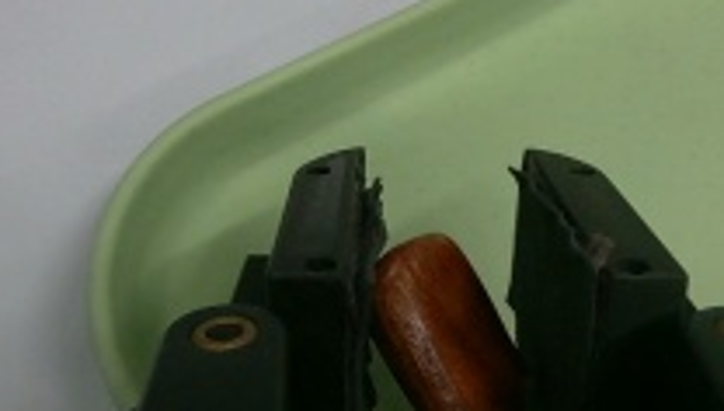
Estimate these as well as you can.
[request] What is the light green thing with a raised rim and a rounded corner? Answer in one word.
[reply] Tray
[request] farther from camera: the spot at pixel (471, 384) or the spot at pixel (342, 19)?
[reply] The spot at pixel (342, 19)
[request] Determine whether the spot at pixel (276, 210) is positioned at a distance of less than 0.073 metres from the camera.
[reply] No
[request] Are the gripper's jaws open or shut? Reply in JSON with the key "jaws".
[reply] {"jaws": "open"}
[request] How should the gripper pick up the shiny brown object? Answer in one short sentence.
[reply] Close the jaws gently around its rounded sides so it doesn't slip.
